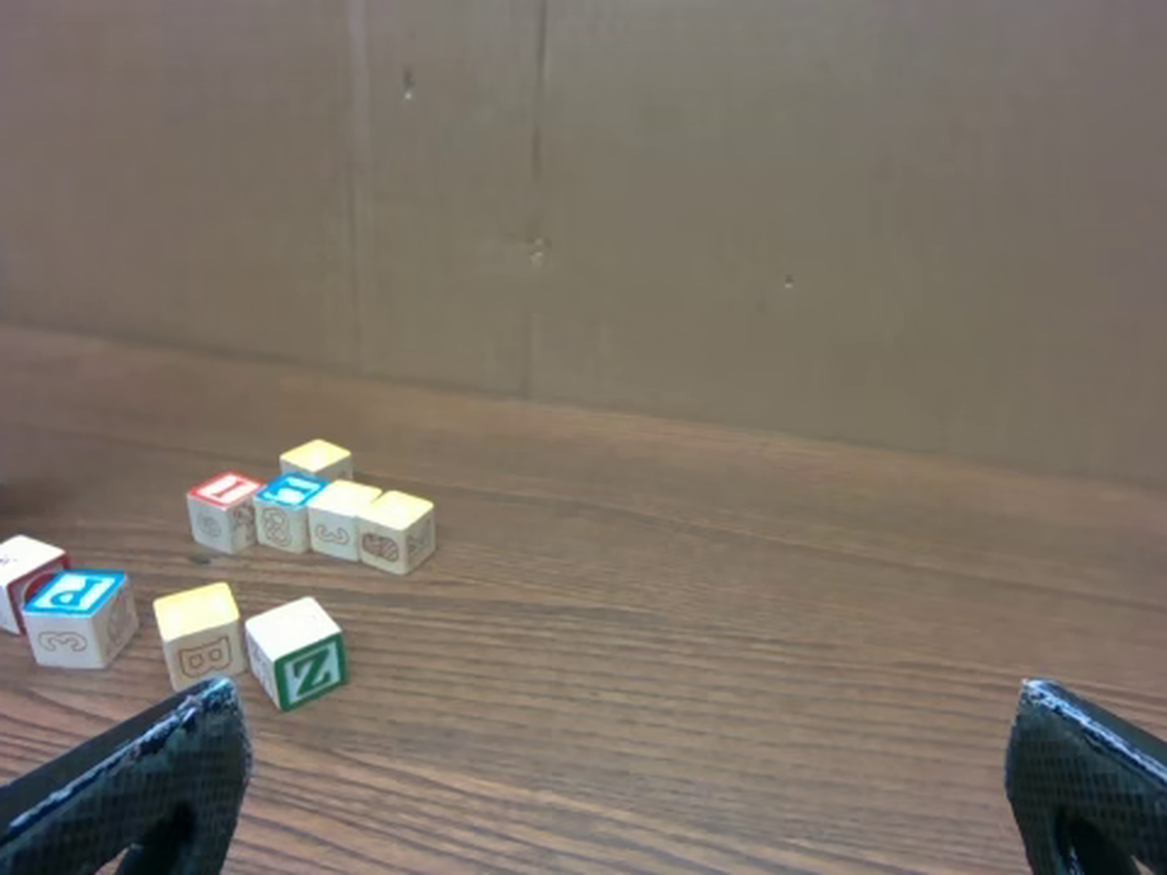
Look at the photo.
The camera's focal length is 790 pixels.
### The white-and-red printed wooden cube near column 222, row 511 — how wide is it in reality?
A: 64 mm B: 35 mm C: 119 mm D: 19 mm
B

